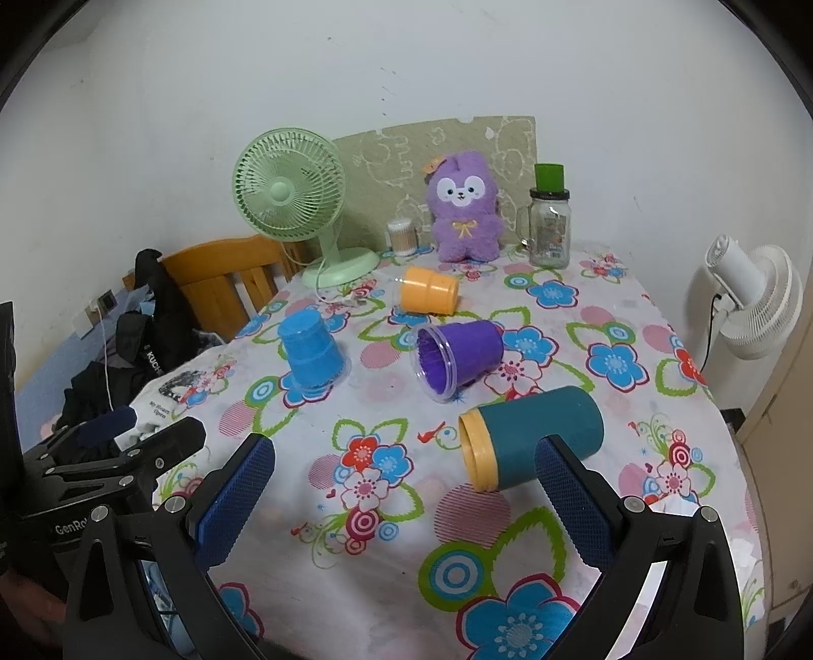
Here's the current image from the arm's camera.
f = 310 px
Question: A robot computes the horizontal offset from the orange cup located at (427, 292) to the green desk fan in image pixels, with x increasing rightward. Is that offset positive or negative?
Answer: negative

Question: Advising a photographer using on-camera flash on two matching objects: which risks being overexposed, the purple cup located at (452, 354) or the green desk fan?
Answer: the purple cup

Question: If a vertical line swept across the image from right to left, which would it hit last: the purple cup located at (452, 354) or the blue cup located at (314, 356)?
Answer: the blue cup

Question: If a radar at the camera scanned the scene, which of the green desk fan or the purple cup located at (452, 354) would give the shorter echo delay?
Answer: the purple cup

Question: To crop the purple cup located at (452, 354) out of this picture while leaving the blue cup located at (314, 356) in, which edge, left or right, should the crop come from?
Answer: right

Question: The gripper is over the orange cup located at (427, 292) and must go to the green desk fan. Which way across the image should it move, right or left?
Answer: left

